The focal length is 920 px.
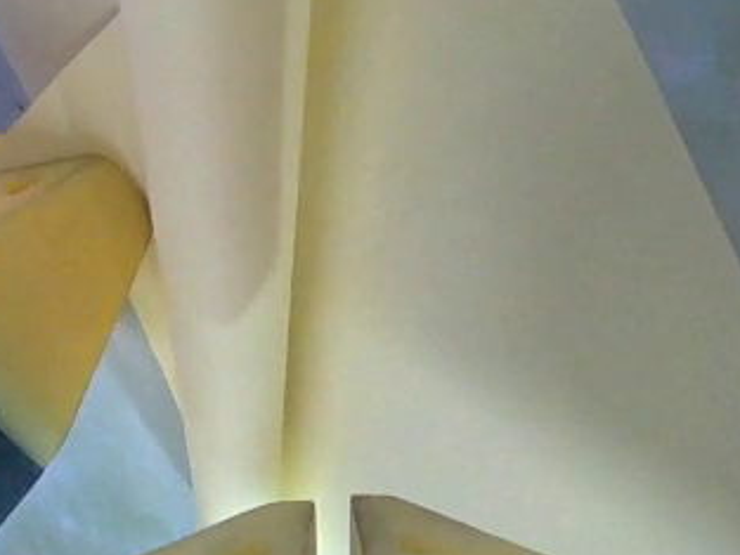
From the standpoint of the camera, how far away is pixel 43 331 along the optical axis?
0.12 metres

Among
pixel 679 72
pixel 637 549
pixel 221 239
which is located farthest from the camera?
pixel 221 239

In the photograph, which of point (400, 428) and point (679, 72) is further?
point (400, 428)

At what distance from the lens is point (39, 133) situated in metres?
0.14

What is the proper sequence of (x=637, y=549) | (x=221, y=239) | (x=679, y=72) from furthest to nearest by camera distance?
(x=221, y=239) → (x=637, y=549) → (x=679, y=72)

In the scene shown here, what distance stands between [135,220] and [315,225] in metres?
0.03

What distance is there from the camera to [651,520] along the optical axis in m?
0.10

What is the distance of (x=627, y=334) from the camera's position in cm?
9.5

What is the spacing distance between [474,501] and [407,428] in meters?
0.01

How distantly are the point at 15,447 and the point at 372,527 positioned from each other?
5.8 cm

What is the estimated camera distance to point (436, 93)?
9.7cm

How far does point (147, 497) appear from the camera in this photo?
179 millimetres

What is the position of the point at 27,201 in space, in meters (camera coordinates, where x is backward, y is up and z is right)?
(-0.118, 0.010, -0.045)

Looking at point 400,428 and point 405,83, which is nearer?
point 405,83

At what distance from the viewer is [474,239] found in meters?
0.10

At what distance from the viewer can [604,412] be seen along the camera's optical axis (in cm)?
10.1

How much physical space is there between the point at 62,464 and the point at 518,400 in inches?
4.98

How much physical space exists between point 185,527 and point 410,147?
0.10 metres

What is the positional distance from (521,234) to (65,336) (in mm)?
63

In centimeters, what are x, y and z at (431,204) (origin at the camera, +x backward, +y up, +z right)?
(-10.4, 0.8, 0.7)

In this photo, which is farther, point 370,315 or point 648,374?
point 370,315

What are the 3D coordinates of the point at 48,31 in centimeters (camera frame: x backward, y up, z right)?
(-13.8, 3.8, -5.0)

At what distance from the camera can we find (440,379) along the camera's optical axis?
11.4 cm
